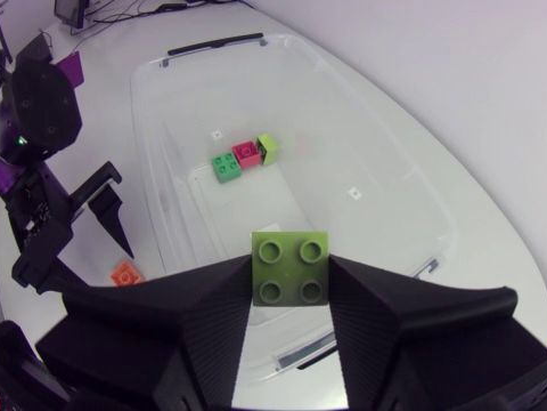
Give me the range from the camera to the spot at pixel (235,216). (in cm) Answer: 33.7 cm
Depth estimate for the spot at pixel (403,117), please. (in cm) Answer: 47.2 cm
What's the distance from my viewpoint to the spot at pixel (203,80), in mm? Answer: 260 mm
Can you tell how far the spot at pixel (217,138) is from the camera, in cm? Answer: 39.3 cm
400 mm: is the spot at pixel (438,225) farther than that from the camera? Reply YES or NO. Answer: NO
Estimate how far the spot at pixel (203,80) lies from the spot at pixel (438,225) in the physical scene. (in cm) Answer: 27.3 cm
